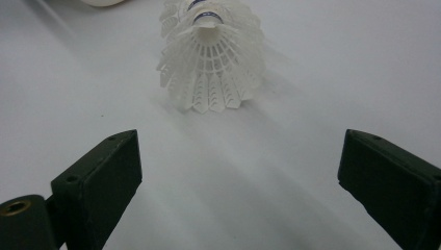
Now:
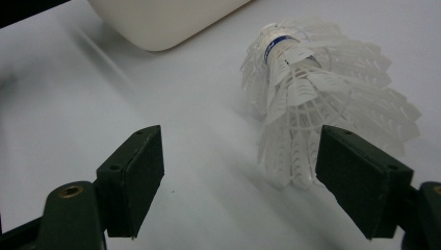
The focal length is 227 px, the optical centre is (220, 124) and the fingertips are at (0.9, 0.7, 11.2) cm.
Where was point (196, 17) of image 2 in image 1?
out of view
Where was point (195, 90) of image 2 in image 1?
[130, 42]
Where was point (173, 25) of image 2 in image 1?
out of view
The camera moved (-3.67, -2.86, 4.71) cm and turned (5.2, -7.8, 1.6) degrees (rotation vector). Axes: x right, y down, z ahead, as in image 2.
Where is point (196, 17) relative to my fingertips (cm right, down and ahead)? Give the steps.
In image 1: out of view, so can't triangulate
Estimated depth ≈ 21.4 cm
Right of the camera = (x − centre x) × depth ÷ focal length = (196 − 220) × 21.4 ÷ 227 = -2.3 cm
Down from the camera = (y − centre y) × depth ÷ focal length = (17 − 124) × 21.4 ÷ 227 = -10.1 cm
From the fingertips = (right, down, depth) − fingertips = (-2.3, -10.1, 21.4) − (0.9, 0.7, 11.2) = (-3.2, -10.8, 10.2) cm
Between the fingers? no
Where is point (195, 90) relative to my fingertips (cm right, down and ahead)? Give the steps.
In image 1: (130, 42)
Lens distortion: small
Without the rotation = (130, 42) rotated by (-5.2, 7.8, -1.6) degrees = (164, 69)
Parallax in x = 164 − 195 = -31 px
Pixels from centre = 164 − 220 = -56 px
Depth = (focal length × move right − pixels from centre × move ahead) ÷ parallax = (227 × (-3.67) − (-56) × 4.71) ÷ (-31) = (-833.09 − (-263.76)) ÷ (-31) = -569.33 ÷ (-31) = 18.4 cm
Right of the camera = (x − centre x) × depth ÷ focal length = (195 − 220) × 18.4 ÷ 227 = -2.0 cm
Down from the camera = (y − centre y) × depth ÷ focal length = (90 − 124) × 18.4 ÷ 227 = -2.8 cm
From the fingertips = (right, down, depth) − fingertips = (-2.0, -2.8, 18.4) − (0.9, 0.7, 11.2) = (-2.9, -3.5, 7.2) cm
Between the fingers? no
